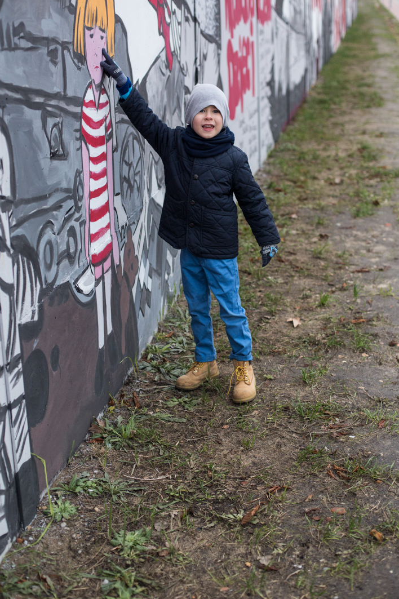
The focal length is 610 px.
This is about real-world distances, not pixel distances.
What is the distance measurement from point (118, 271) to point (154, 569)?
61.8 inches

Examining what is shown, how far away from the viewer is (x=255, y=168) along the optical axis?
26.2 ft

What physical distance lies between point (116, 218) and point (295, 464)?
1.54m

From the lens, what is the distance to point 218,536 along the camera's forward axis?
2459 mm

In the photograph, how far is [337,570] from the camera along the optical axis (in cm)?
227

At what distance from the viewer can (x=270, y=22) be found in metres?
8.71

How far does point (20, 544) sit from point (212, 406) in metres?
1.34

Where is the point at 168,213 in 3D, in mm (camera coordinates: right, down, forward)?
(-164, -457, 3258)

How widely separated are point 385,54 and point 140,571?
74.0ft

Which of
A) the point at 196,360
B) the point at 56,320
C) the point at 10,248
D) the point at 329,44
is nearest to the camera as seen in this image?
the point at 10,248

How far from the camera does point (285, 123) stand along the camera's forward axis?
10.9 meters

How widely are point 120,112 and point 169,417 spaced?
5.38 feet

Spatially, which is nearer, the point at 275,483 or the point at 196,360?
the point at 275,483

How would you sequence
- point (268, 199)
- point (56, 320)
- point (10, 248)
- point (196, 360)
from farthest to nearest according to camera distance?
point (268, 199), point (196, 360), point (56, 320), point (10, 248)

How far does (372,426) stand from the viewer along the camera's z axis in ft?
10.3

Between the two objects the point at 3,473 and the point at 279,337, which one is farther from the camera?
the point at 279,337

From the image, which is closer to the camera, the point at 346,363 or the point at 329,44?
the point at 346,363

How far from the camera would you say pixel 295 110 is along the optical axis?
1213 cm

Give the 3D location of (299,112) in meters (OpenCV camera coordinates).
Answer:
(2.04, -3.82, 12.43)

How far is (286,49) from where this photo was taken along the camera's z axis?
410 inches

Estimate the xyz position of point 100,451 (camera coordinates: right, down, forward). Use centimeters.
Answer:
(-47, 73, 293)

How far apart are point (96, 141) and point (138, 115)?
1.20ft

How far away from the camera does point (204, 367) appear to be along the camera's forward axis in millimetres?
3556
